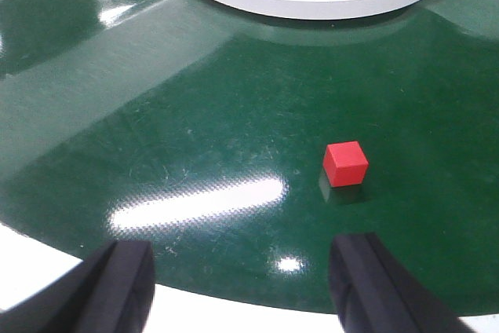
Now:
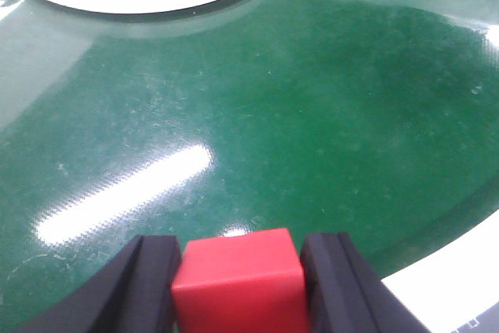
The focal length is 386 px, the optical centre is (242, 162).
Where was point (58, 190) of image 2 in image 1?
[183, 150]
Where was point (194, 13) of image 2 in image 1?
[332, 26]
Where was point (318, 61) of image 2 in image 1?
[455, 89]
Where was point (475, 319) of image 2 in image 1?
out of view
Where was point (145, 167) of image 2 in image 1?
[264, 149]
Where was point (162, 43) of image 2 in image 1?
[297, 46]
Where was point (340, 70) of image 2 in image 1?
[478, 102]
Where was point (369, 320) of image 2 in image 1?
on the gripper
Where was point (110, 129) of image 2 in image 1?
[237, 110]
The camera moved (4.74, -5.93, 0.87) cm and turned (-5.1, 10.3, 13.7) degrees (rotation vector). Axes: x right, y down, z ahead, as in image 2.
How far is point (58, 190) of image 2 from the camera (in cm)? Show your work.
Same point in image 1: (183, 150)
Lens distortion: small
With the camera's turn undone = (183, 150) rotated by (5.1, -10.3, -13.7) degrees = (104, 138)
Disparity in y = 138 - 190 = -52 px
Pixels from centre = 138 - 162 = -24 px
Depth = (focal length * move down - pixels from centre * move ahead) / disparity = (386 * (-5.93) - (-24) * 0.87) / (-52) = (-2288.98 - (-20.88)) / (-52) = -2268.1 / (-52) = 43.6 cm
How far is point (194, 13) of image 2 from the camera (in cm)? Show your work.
Same point in image 1: (332, 26)
Lens distortion: small
With the camera's turn undone = (332, 26) rotated by (5.1, -10.3, -13.7) degrees = (224, -21)
Disparity in y = -21 - 13 = -34 px
Pixels from centre = -21 - 162 = -183 px
Depth = (focal length * move down - pixels from centre * move ahead) / disparity = (386 * (-5.93) - (-183) * 0.87) / (-34) = (-2288.98 - (-159.21)) / (-34) = -2129.77 / (-34) = 62.6 cm
